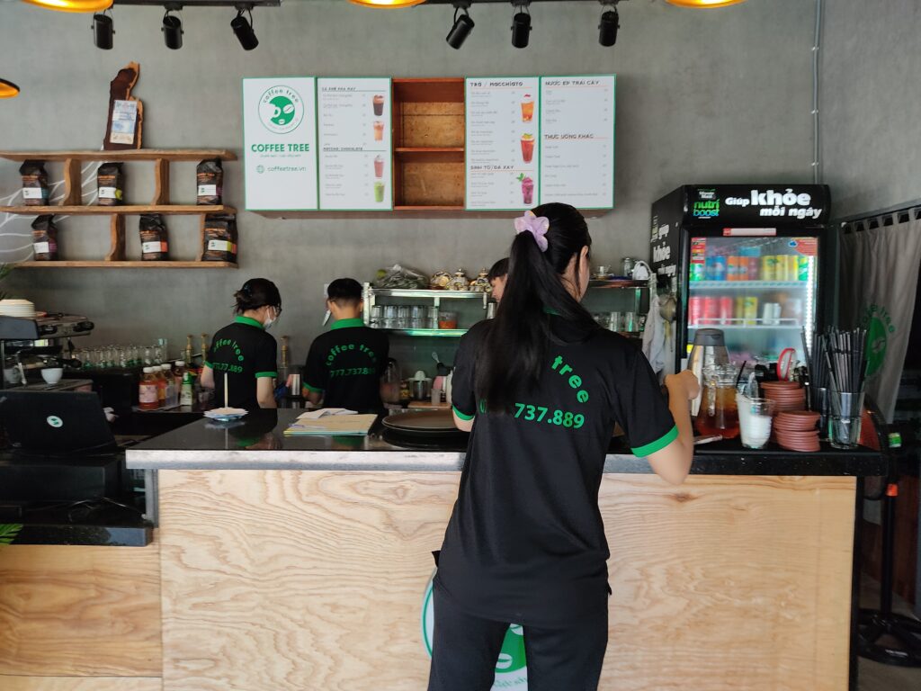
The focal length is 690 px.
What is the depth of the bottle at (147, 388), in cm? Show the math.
Endpoints: (148, 367), (148, 409)
True span ≈ 19.7 cm
Apparent span = 409 - 367 = 42 px
Depth = focal length * true span / apparent span = 690 * 19.7 / 42 = 323.6 cm
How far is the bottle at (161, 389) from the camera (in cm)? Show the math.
Endpoints: (160, 366), (164, 406)
True span ≈ 19.4 cm
Apparent span = sqrt((164 - 160)^2 + (406 - 366)^2) = 40 px
Depth = focal length * true span / apparent span = 690 * 19.4 / 40 = 334.6 cm
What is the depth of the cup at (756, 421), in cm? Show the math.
Endpoints: (753, 397), (753, 449)
True span ≈ 12.7 cm
Apparent span = 449 - 397 = 52 px
Depth = focal length * true span / apparent span = 690 * 12.7 / 52 = 168.5 cm
